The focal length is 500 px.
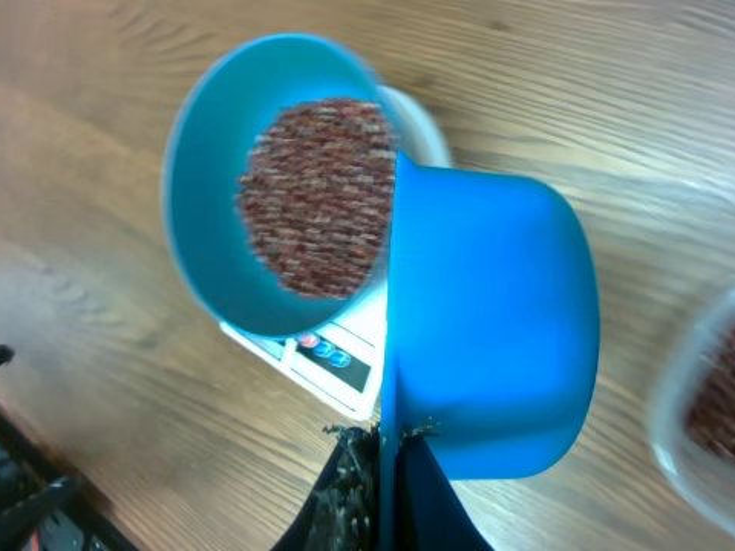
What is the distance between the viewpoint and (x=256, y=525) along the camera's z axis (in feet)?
1.40

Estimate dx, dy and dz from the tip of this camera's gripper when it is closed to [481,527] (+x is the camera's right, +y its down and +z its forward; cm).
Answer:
(7.1, 13.4, 23.3)

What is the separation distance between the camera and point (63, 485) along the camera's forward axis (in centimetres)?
30.8

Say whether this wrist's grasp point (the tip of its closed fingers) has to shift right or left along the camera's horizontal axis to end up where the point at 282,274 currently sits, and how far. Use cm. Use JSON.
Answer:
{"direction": "left", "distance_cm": 6.1}

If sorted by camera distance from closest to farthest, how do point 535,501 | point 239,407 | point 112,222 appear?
point 535,501, point 239,407, point 112,222

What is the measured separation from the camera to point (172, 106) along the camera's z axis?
0.46 metres

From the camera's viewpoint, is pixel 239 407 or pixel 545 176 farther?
pixel 239 407

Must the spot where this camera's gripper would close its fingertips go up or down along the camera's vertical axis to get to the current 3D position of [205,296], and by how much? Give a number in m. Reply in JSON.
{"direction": "up", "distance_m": 0.022}

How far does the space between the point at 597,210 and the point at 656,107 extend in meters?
0.06

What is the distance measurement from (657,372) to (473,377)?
0.744ft

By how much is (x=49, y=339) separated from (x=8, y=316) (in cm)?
8.3

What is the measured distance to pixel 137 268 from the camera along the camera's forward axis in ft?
1.60

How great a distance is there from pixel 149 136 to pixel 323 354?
0.28 meters

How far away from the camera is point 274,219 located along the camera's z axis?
33.0cm

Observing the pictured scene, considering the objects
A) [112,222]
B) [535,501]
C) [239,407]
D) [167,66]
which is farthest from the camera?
[112,222]

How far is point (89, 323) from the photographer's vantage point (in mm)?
527

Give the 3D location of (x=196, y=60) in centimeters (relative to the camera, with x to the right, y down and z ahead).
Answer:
(-14.8, -18.8, 44.1)

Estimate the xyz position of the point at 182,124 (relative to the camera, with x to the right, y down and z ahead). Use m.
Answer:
(-0.111, -0.092, 0.307)

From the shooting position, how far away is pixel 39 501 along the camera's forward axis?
0.969 feet

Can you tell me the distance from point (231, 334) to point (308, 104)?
199 mm

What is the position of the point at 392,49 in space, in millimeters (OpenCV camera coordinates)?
(18, -159, 348)

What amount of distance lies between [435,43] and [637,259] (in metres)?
0.19

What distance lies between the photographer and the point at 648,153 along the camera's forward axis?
27.2 cm

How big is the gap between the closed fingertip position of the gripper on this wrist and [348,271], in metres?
0.22

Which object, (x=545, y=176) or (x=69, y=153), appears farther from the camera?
(x=69, y=153)

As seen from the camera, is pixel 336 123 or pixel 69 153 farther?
pixel 69 153

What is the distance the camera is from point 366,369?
34.6 centimetres
